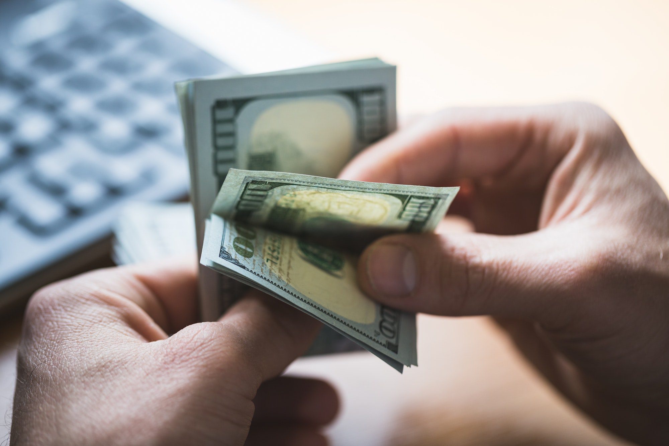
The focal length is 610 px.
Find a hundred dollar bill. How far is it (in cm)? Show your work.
Location: (278, 133)
Opposite edges: (192, 197), (380, 61)
Size in the image = sqrt((380 - 192)^2 + (197 - 61)^2) = 232 px
True size ≈ 7.7 cm
Depth = focal length * true size / size in the image = 610 * 7.7 / 232 = 20.2 cm
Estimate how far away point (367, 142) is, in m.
0.219
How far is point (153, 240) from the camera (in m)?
0.246
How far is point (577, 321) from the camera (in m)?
0.172
